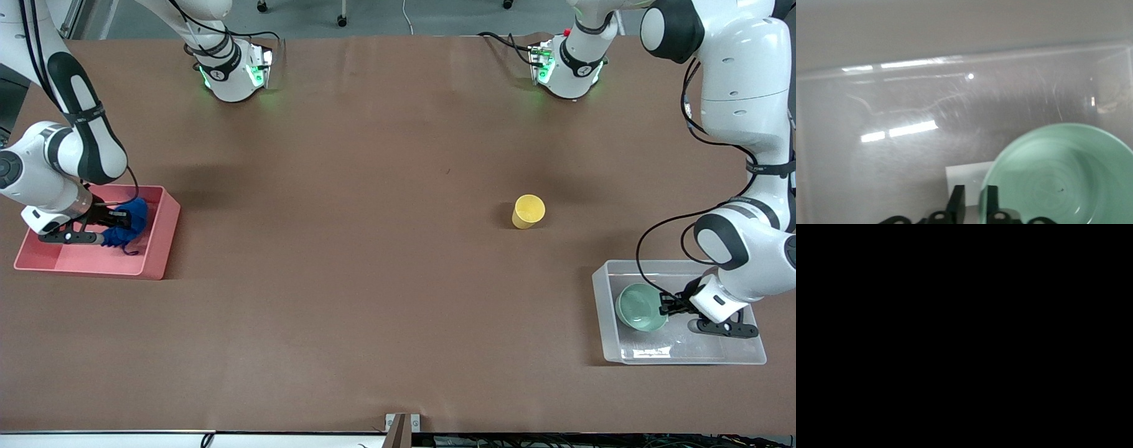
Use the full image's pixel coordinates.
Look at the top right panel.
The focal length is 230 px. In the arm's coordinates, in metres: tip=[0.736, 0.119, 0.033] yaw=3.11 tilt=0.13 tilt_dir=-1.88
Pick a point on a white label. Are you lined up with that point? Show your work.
White label: pixel (967, 175)
Going straight down, the gripper lands at: (976, 195)
Error right in the picture ≈ -0.008 m
Error up in the picture ≈ 0.018 m
Picture right, in the arm's axes = (cos(yaw), sin(yaw)) = (cos(3.11), sin(3.11)) = (-1.000, 0.032)
Picture up, in the arm's axes = (-sin(yaw), cos(yaw)) = (-0.032, -1.000)
Move = error right × picture right + error up × picture up = -0.008 × (-1.000, 0.032) + 0.018 × (-0.032, -1.000) = (0.007, -0.018) m
Target = tip + move = (0.736, 0.119) + (0.007, -0.018) = (0.743, 0.101) m
Length of the move = √(0.007² + (-0.018)²) = 0.019 m
Lined up (within 0.02 m)? 0.019 < 0.02, so yes
